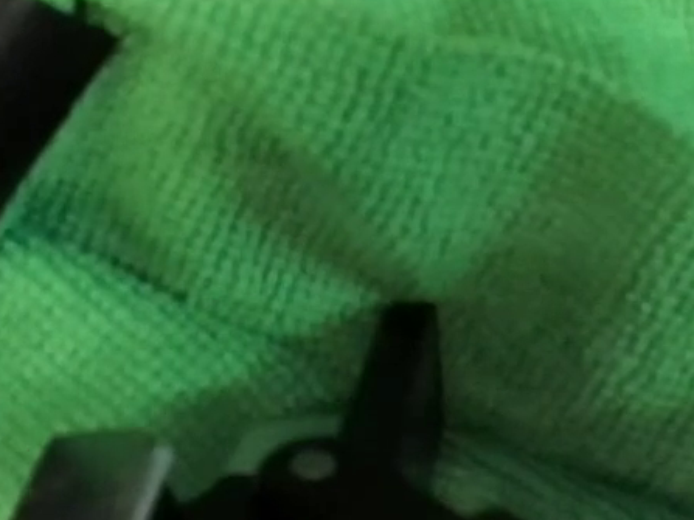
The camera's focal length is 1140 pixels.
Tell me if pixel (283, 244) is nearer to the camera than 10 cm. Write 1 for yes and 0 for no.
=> 0
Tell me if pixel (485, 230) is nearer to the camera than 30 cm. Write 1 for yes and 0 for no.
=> 1
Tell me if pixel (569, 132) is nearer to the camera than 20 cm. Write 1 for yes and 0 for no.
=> 1
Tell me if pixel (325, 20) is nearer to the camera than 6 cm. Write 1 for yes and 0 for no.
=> 0
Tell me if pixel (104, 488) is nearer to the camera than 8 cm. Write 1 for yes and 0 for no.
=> 0
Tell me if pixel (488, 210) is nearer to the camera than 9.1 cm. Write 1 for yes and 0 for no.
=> 0
